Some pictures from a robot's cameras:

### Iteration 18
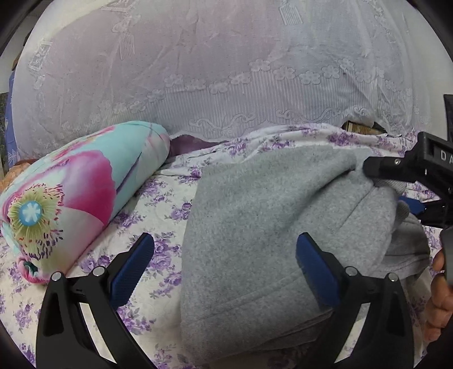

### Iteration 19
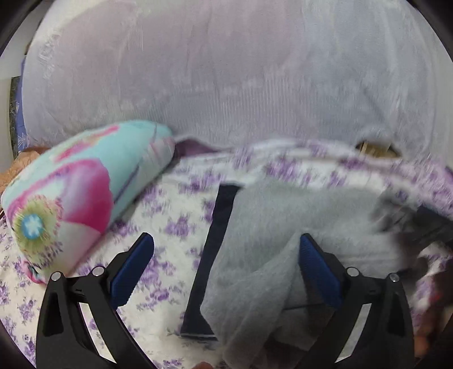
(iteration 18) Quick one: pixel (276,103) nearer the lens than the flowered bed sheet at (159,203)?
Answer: no
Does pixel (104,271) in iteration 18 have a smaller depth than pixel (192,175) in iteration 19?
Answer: yes
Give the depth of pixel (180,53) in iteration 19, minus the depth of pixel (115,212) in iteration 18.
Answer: 8.5 centimeters
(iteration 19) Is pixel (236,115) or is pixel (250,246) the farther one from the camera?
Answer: pixel (236,115)
